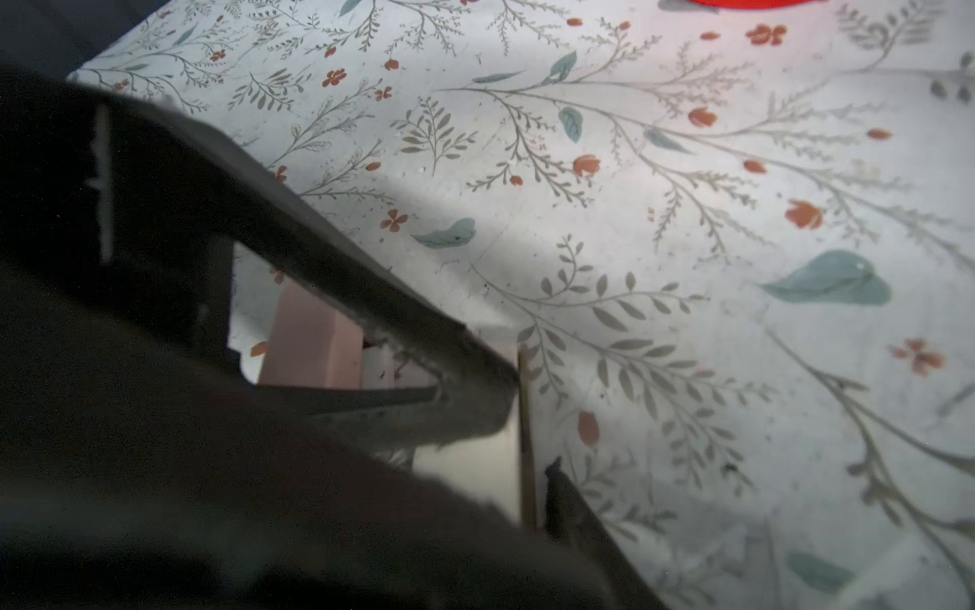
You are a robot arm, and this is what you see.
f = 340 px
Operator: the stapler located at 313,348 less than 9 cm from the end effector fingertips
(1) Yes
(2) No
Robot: 1
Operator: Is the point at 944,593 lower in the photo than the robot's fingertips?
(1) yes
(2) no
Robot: 1
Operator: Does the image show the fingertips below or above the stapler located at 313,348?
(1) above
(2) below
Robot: 2
